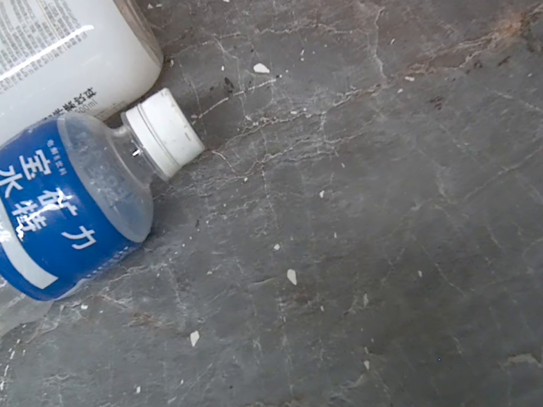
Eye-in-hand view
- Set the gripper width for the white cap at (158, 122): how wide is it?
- roughly 2.1 cm
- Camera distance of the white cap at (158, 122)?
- roughly 19.1 cm
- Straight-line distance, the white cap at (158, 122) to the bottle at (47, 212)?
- roughly 5.4 cm
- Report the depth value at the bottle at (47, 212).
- roughly 17.6 cm
